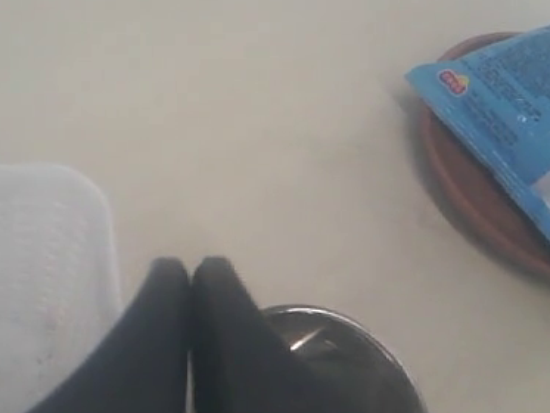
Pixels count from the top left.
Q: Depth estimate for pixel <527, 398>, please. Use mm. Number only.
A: 315
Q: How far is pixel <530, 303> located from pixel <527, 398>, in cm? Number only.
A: 4.3
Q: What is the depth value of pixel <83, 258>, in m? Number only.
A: 0.216
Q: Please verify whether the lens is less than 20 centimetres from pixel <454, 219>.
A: no
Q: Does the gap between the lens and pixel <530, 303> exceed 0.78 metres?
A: no
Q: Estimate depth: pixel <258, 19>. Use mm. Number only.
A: 382
